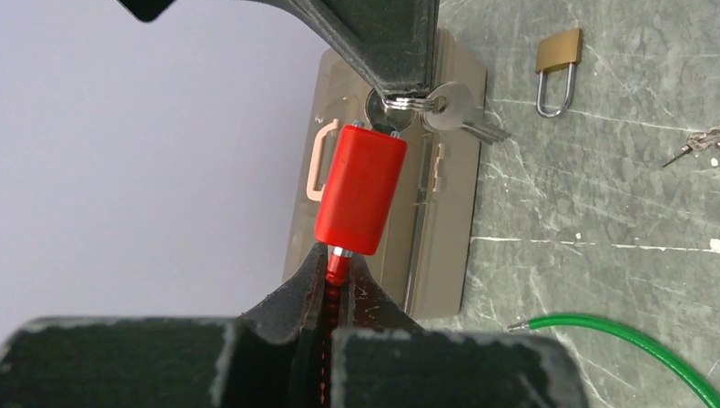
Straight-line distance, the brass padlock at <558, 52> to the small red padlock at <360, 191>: 0.533m.
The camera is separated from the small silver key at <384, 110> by 0.114m.
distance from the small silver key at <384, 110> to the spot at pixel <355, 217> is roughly 0.034m
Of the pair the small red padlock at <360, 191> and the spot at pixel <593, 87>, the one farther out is the spot at pixel <593, 87>.
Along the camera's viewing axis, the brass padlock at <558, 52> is 0.519m out.
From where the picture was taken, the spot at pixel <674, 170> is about 0.396m away.
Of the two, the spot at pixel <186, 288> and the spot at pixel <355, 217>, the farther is the spot at pixel <186, 288>.
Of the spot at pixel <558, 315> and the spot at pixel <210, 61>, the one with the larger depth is the spot at pixel <210, 61>.
